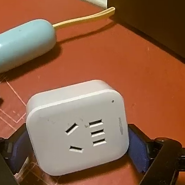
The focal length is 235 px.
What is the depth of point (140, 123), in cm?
17.1
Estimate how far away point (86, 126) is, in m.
0.114
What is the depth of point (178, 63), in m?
0.205
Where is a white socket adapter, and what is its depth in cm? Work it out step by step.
Location: (79, 125)
Edge pixels: (30, 139), (125, 116)
Size in pixels = √((125 - 30)² + (139 - 116)²) = 98 px
Actual size ≈ 5.0 cm
Depth = focal length · actual size / size in pixels = 235 · 5.0 / 98 = 12.0 cm
